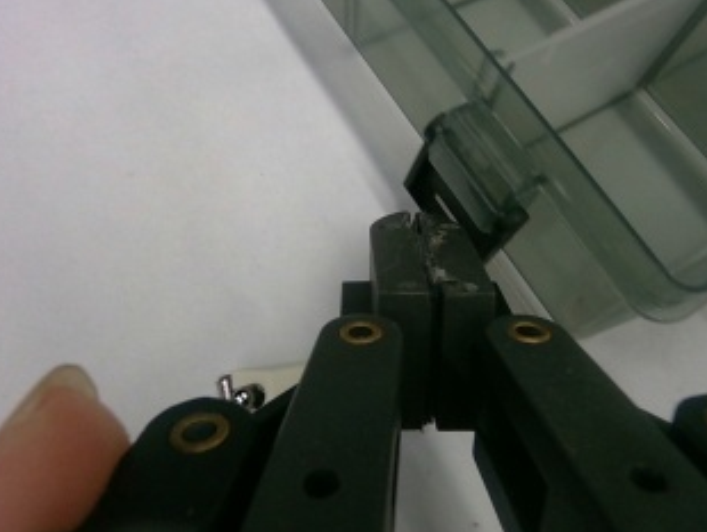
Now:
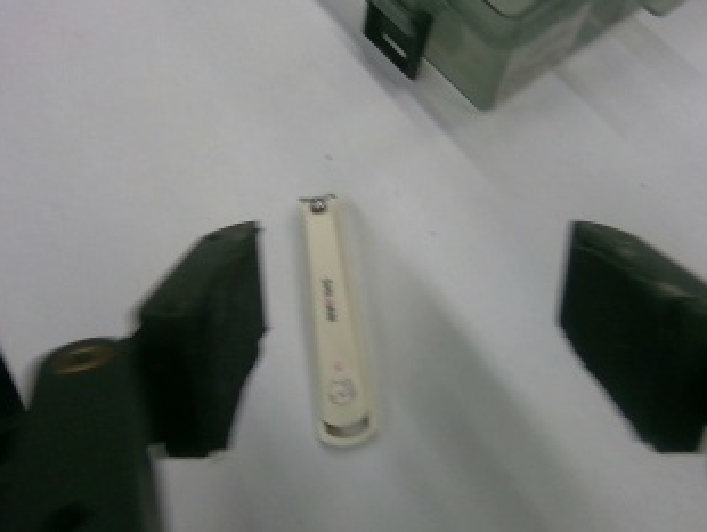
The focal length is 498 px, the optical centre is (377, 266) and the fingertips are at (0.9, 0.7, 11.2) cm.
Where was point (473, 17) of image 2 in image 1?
[621, 263]
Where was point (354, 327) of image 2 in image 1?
out of view
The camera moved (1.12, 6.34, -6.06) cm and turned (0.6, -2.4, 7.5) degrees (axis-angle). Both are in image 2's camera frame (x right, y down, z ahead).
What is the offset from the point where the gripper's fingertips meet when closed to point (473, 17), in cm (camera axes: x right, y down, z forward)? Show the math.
Match in image 1: (621, 263)
Lens distortion: small
Without the rotation = (621, 263) rotated by (-0.6, 2.4, -7.5) degrees = (645, 234)
Disparity in y = 234 − 17 = 217 px
Pixels from centre = 234 − 266 = -32 px
Depth = (focal length × move down − pixels from centre × move ahead) / disparity = (498 × 6.34 − (-32) × (-6.06)) / 217 = (3157.32 − 193.92) / 217 = 2963.4 / 217 = 13.7 cm
Right of the camera = (x − centre x) × depth / focal length = (473 − 377) × 13.7 / 498 = 2.6 cm
Down from the camera = (y − centre y) × depth / focal length = (17 − 266) × 13.7 / 498 = -6.8 cm
Offset = (right, down, depth) − fingertips = (2.6, -6.8, 13.7) − (0.9, 0.7, 11.2) = (1.7, -7.5, 2.5) cm
Would closing now pinch that exact spot? no
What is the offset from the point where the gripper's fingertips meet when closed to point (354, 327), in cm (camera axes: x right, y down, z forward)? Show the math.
Match in image 1: out of view, so can't triangulate
Depth ≈ 13.7 cm
Right of the camera = (x − centre x) × depth / focal length = (354 − 377) × 13.7 / 498 = -0.6 cm
Down from the camera = (y − centre y) × depth / focal length = (327 − 266) × 13.7 / 498 = 1.7 cm
Offset = (right, down, depth) − fingertips = (-0.6, 1.7, 13.7) − (0.9, 0.7, 11.2) = (-1.5, 1.0, 2.5) cm
Would closing now pinch that exact spot? no
